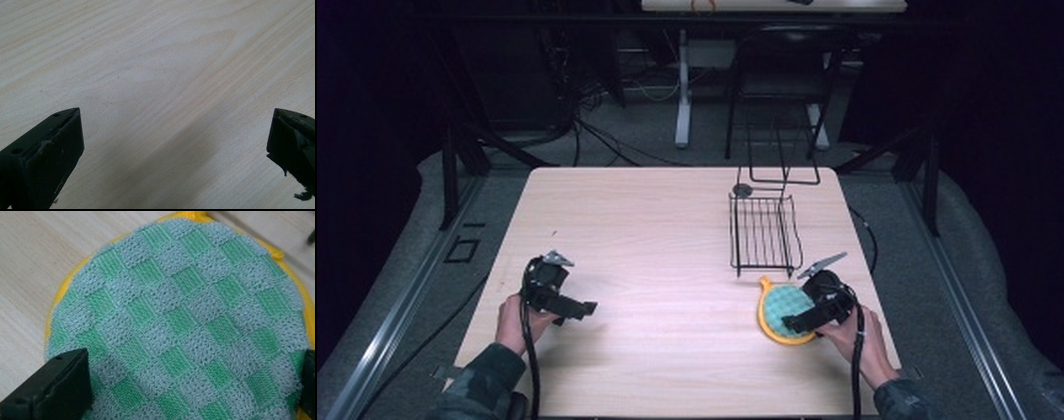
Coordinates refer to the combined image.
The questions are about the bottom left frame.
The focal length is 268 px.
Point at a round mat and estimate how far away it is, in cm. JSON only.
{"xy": [182, 351], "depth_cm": 9.9}
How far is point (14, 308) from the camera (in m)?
0.140
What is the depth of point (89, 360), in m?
0.101
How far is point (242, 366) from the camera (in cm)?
9.5
